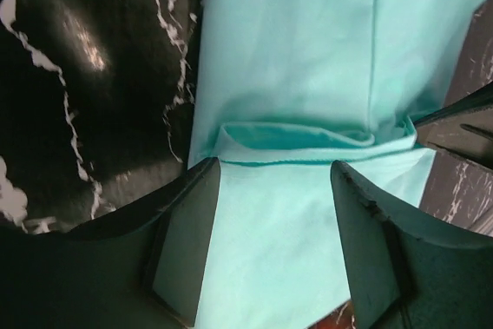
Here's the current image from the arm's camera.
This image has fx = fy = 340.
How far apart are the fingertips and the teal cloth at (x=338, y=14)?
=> 88 mm
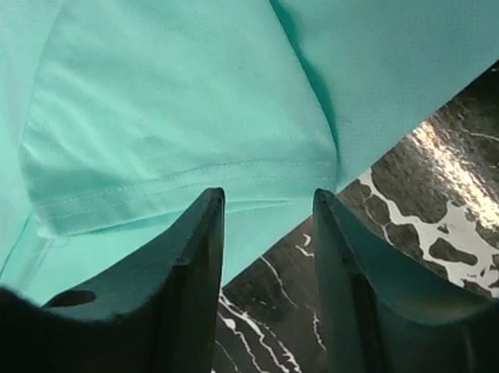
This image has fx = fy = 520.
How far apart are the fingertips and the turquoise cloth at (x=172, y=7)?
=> 85 mm
